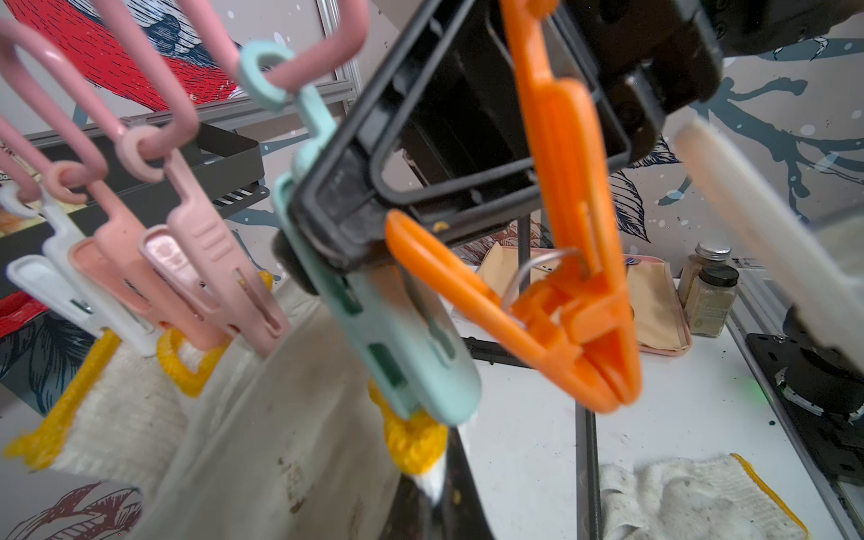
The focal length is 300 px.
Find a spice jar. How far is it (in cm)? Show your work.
Pixel: (712, 291)
Endpoints: (696, 333), (724, 265)
Size in the image = sqrt((724 - 696)^2 + (333 - 265)^2) = 74 px
Physical size: about 11.0 cm
Depth = focal length * physical size / size in the image = 300 * 11.0 / 74 = 44.6 cm
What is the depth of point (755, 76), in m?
0.486
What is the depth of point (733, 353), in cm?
45.5
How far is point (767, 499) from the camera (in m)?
0.317
